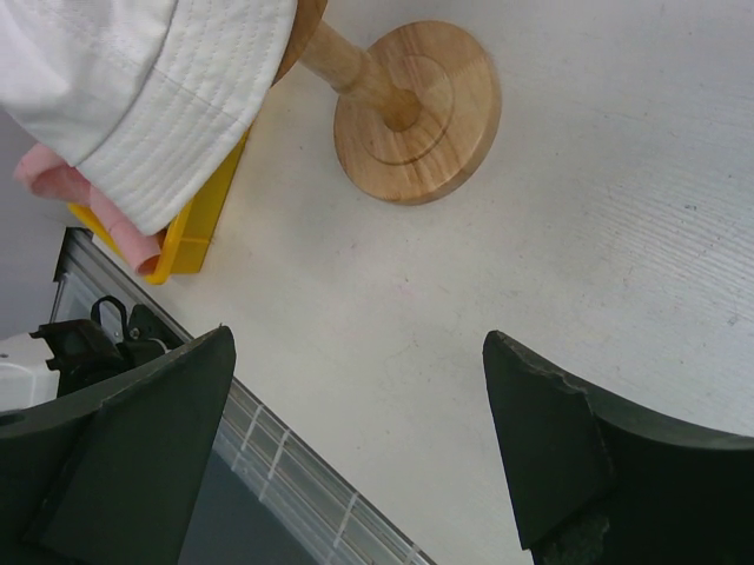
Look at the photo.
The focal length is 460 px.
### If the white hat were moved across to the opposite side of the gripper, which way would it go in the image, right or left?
Right.

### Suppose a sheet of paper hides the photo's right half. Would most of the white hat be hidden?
No.

